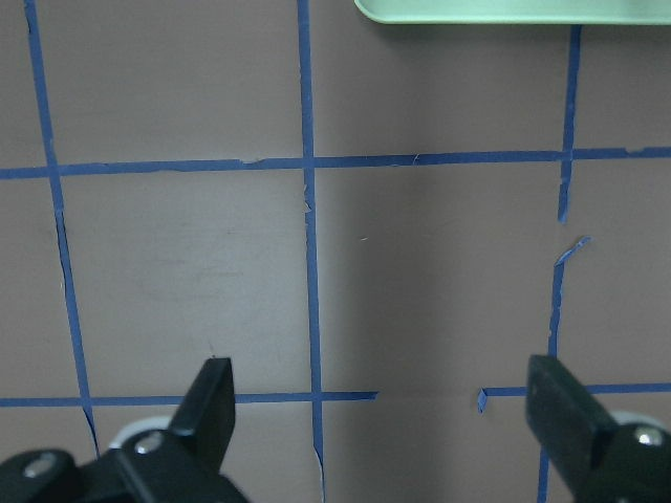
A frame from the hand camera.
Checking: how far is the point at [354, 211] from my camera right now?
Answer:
Around 46.1 cm
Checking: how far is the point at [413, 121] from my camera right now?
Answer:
Around 44.4 cm
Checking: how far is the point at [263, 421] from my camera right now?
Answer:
Around 50.7 cm
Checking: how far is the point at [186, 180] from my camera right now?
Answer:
Around 45.5 cm
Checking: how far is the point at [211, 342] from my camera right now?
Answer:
Around 48.7 cm
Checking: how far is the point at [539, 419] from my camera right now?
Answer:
Around 13.5 cm
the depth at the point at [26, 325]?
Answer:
Around 48.5 cm
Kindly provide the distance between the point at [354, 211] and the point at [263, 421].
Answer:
Around 23.8 cm
